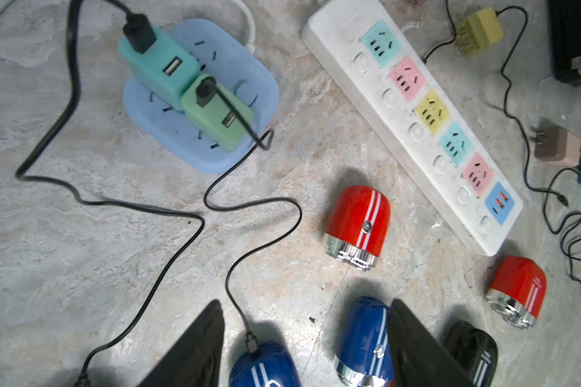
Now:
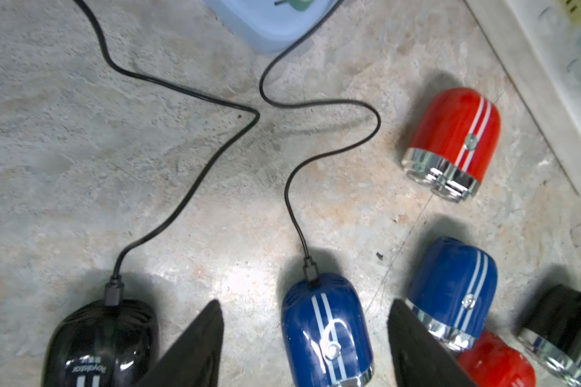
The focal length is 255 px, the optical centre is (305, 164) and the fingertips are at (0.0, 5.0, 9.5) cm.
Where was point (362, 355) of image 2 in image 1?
out of view
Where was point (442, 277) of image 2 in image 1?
[358, 334]
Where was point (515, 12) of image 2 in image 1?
[391, 129]
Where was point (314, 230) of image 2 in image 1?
[256, 306]
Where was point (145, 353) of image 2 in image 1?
out of view
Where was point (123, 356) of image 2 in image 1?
out of view
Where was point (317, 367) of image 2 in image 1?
out of view
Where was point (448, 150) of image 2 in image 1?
[350, 236]
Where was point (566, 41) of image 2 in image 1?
[430, 144]
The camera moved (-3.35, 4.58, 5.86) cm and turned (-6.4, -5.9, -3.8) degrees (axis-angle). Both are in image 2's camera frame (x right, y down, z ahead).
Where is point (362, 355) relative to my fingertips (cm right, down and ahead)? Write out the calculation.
Match in image 1: out of view, so can't triangulate
Estimated depth ~ 16.6 cm
Right of the camera ~ 3.7 cm
Down from the camera ~ 11.6 cm
Offset = (right, down, depth) - fingertips = (3.7, 11.6, 16.6) - (0.0, 5.0, 9.5) = (3.7, 6.6, 7.1) cm
Is that point where the fingertips would close? no
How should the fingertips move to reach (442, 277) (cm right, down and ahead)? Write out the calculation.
Match in image 1: (358, 334)
Lens distortion: small
Without the rotation = (358, 334) rotated by (6.4, 5.9, 3.8) degrees = (371, 303)
Parallax in x = 371 - 442 = -71 px
Pixels from centre = 371 - 305 = 66 px
Depth = (focal length * move right - pixels from centre * move ahead) / parallax = (255 * (-3.35) - 66 * 5.86) / (-71) = (-854.25 - 386.76) / (-71) = -1241.01 / (-71) = 17.5 cm
Right of the camera ~ 9.5 cm
Down from the camera ~ 7.3 cm
Offset = (right, down, depth) - fingertips = (9.5, 7.3, 17.5) - (0.0, 5.0, 9.5) = (9.5, 2.3, 8.0) cm
Is that point where the fingertips would close? no
